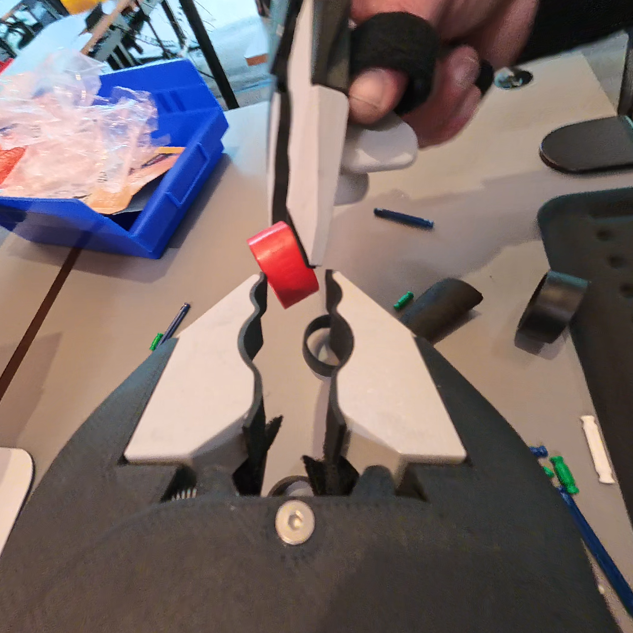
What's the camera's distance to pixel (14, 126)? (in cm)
Looks like 27.3 centimetres.
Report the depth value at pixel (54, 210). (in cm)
That's 27.4 centimetres.
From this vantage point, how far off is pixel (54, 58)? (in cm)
The depth is 28.7 centimetres.
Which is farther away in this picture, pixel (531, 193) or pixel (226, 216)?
Pixel (226, 216), it's more distant.
